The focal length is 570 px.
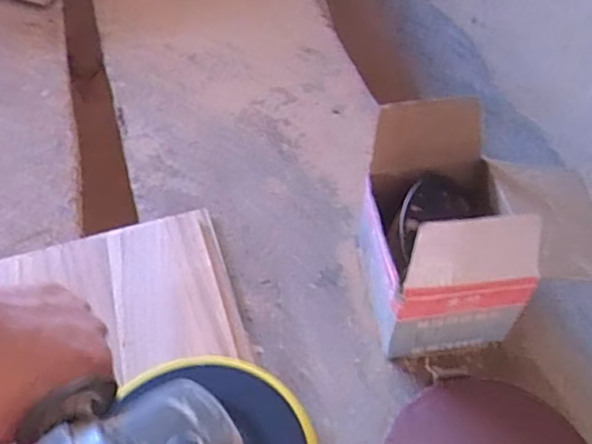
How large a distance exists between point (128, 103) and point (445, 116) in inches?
16.30

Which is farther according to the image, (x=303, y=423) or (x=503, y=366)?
(x=503, y=366)

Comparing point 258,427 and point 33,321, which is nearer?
point 33,321

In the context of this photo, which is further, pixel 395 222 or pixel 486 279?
pixel 395 222

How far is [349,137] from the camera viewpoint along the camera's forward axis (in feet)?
2.208

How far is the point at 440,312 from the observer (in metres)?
0.435

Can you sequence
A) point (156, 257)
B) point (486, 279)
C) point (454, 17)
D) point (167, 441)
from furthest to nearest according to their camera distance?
point (454, 17), point (156, 257), point (486, 279), point (167, 441)

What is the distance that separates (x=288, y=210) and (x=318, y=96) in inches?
7.46

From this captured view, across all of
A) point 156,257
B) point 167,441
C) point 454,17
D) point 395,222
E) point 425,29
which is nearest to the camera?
point 167,441

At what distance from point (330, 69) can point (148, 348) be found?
0.443 meters

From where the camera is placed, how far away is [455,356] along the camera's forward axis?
49.1cm

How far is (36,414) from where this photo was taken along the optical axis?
34.5 centimetres

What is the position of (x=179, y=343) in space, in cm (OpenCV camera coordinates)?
(-9.9, 10.4, 49.6)

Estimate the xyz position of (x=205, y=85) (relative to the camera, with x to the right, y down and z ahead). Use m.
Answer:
(-0.118, -0.178, 0.752)

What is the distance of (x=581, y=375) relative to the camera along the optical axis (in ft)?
2.053

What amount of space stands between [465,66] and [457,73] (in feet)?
0.118

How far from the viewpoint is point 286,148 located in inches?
26.10

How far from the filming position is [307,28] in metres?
0.834

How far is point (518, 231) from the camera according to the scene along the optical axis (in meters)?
0.394

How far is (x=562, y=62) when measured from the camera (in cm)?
56.0

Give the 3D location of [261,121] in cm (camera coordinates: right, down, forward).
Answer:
(-4.2, -12.2, 69.6)

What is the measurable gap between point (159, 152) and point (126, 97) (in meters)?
0.112

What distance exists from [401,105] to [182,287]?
0.255 meters
